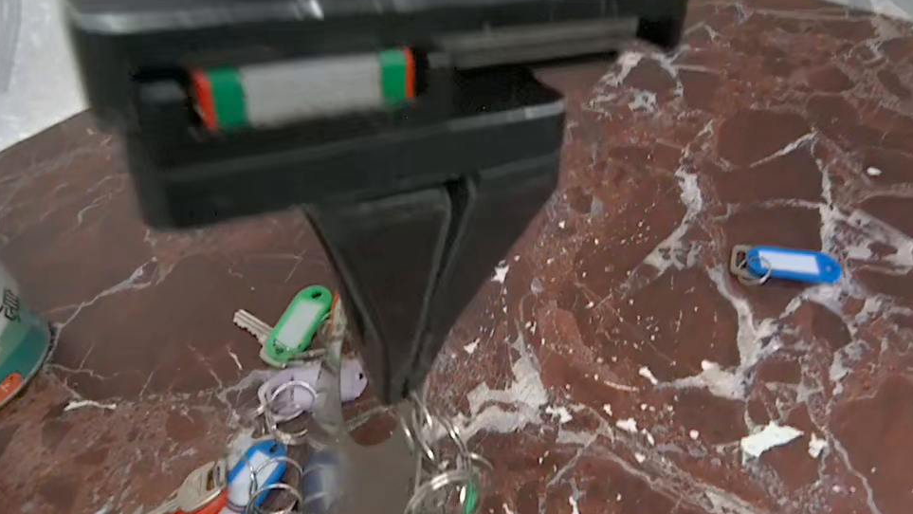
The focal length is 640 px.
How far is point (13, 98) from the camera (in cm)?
53.3
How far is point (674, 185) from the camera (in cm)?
40.8
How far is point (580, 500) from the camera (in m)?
0.27
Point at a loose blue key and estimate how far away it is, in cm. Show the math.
Location: (788, 266)
Endpoints: (730, 262), (841, 270)
Apparent size = sqrt((841 - 730)**2 + (270 - 262)**2) = 111 px
Physical size ~ 5.8 cm
Distance = focal length * physical size / apparent size = 640 * 5.8 / 111 = 33.4 cm
